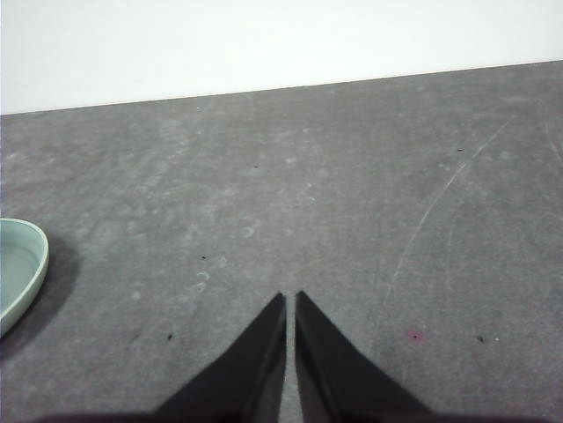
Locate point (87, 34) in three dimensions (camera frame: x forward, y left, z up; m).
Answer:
(0.669, 0.338, 0.295)

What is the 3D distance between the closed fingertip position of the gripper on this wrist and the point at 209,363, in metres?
0.146

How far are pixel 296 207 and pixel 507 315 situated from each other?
196mm

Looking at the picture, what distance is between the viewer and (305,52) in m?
0.668

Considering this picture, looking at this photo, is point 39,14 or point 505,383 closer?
point 505,383

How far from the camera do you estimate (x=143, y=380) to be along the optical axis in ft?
0.787

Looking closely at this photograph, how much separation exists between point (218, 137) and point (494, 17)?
0.473m

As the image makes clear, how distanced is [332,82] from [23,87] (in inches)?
22.11

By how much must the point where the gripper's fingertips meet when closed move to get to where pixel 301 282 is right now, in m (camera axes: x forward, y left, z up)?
(0.172, -0.009, -0.024)

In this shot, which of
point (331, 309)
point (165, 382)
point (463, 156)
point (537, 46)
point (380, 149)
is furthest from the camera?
point (537, 46)

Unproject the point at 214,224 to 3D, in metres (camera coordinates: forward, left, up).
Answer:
(0.373, 0.070, -0.013)

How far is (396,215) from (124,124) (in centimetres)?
47.9

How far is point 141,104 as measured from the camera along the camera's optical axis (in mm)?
713

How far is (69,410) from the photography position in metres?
0.228

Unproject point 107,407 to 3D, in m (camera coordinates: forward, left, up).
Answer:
(0.227, 0.103, -0.112)

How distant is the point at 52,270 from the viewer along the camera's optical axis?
1.114 ft

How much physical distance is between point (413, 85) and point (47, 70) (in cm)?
63.3

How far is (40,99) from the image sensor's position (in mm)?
735

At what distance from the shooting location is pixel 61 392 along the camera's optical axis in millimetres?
238

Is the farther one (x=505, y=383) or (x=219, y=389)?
(x=505, y=383)

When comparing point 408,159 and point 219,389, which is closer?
point 219,389

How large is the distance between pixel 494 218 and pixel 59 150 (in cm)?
56.5

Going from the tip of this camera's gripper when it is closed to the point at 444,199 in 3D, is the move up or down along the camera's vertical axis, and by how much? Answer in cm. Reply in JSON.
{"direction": "up", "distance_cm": 3.9}

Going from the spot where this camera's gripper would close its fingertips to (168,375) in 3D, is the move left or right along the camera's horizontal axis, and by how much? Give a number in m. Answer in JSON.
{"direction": "left", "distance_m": 0.073}

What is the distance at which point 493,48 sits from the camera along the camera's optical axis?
0.649 meters

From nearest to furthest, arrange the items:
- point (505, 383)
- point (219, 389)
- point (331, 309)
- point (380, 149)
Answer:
point (219, 389), point (505, 383), point (331, 309), point (380, 149)

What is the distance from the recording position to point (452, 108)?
540mm
